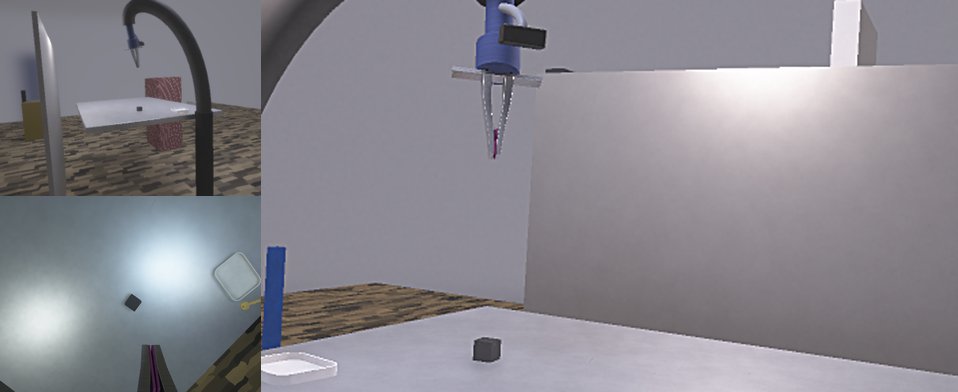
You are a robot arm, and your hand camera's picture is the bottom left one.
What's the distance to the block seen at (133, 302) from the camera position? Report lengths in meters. Approximately 0.392 meters.
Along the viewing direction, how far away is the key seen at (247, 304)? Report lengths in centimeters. That's 42.1 centimeters.
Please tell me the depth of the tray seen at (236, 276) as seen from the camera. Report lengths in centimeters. The depth is 41.4 centimeters.
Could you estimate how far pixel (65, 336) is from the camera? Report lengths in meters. Its depth is about 0.426 meters.
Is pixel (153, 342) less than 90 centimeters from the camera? yep
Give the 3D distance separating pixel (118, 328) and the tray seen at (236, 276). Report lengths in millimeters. That's roughly 306 millimeters.
